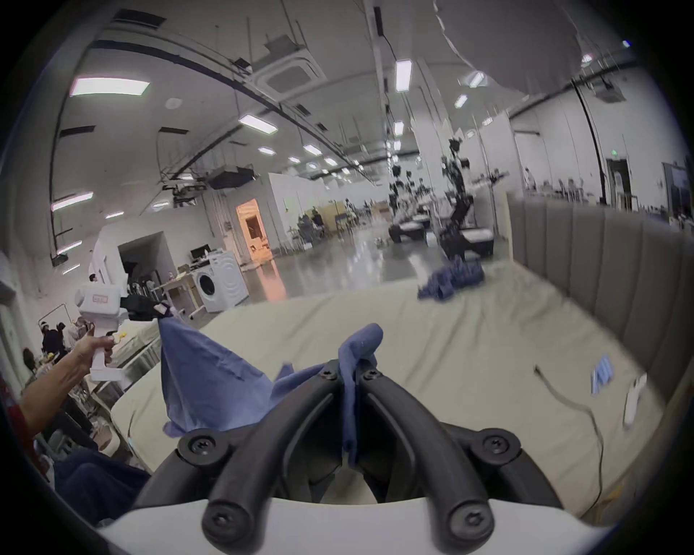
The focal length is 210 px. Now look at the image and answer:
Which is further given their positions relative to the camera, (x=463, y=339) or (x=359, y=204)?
(x=359, y=204)

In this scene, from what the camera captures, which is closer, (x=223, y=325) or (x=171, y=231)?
(x=223, y=325)

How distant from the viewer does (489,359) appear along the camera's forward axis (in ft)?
1.42

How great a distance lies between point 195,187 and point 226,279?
5.88 meters

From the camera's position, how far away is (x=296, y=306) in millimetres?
1136

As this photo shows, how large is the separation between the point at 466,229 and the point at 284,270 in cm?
379.2

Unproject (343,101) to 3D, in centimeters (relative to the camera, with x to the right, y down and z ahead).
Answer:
(-13.7, -641.0, 565.6)

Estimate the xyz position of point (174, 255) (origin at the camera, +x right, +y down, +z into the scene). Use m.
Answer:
(-6.081, -0.798, 5.530)

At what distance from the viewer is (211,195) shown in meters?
6.59

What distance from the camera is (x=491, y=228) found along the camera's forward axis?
2964mm

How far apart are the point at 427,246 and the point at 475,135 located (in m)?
2.16

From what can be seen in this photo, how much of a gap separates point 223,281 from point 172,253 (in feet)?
16.86

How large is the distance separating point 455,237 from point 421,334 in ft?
6.71

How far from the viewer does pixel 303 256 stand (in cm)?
565.9

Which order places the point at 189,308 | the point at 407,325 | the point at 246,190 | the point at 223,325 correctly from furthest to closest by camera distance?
the point at 246,190
the point at 189,308
the point at 223,325
the point at 407,325

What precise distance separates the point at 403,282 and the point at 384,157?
814.6 centimetres

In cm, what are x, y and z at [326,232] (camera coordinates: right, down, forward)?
(-76.5, -166.1, 742.6)

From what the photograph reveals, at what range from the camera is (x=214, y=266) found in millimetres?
2595

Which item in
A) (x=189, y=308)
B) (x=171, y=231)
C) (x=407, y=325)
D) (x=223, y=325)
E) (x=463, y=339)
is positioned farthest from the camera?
(x=171, y=231)

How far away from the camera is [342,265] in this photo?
12.040ft

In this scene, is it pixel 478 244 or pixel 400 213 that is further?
pixel 400 213

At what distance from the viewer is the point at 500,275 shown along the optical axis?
2.700ft

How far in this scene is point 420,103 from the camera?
439.4 cm
